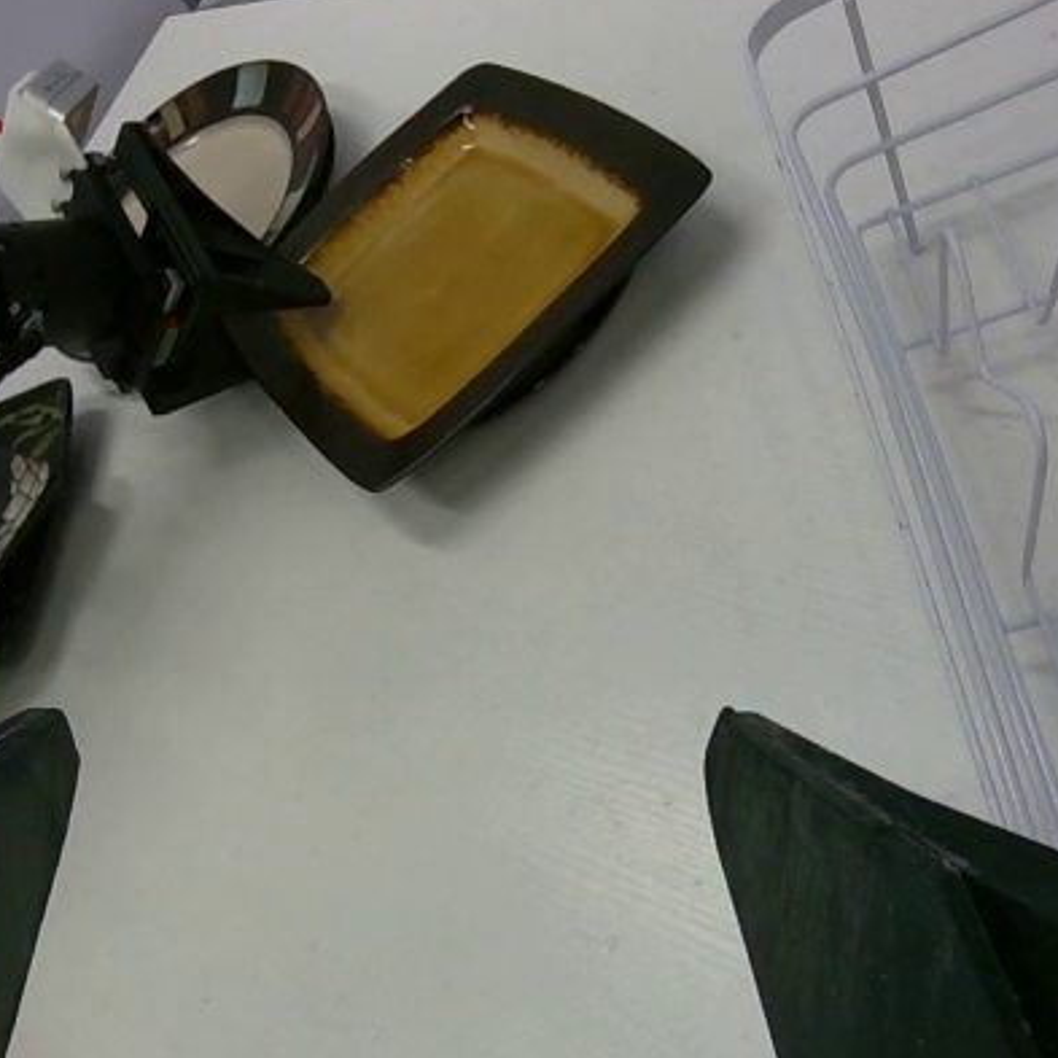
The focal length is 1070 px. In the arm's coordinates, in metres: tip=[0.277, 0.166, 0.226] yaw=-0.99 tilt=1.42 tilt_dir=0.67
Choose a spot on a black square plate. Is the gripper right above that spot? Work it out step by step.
Black square plate: at (666, 181)
Spot straight below the gripper: (778, 985)
Gap right in the picture ≈ 0.020 m, ignoring height (the point only appears left of the landing spot because of the viewpoint)
Gap up in the picture ≈ 0.298 m
Picture right, in the arm's axes = (cos(yaw), sin(yaw)) = (cos(-0.99), sin(-0.99)) = (0.549, -0.836)
Picture up, in the arm's axes = (-sin(yaw), cos(yaw)) = (0.836, 0.549)
Move = gap right × picture right + gap up × picture up = 0.020 × (0.549, -0.836) + 0.298 × (0.836, 0.549) = (0.260, 0.147) m
New position = tip + move = (0.277, 0.166) + (0.260, 0.147) = (0.537, 0.313) m
Length of the move = √(0.260² + 0.147²) = 0.299 m
Lined up (within 0.02 m)? 0.299 ≥ 0.02, so no
